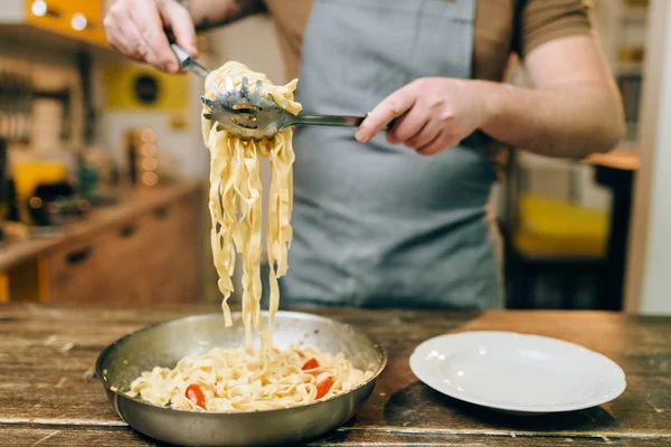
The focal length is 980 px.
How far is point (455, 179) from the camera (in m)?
1.339
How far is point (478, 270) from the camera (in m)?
1.364
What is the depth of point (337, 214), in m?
1.348
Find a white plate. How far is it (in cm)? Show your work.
Pixel: (518, 372)
Endpoints: (410, 359), (625, 383)
Apparent span = √((625 − 410)² + (383 − 359)²) = 216 px
Physical span ≈ 24.0 cm
Distance = focal length × physical span ÷ apparent span = 980 × 24.0 ÷ 216 = 108.9 cm
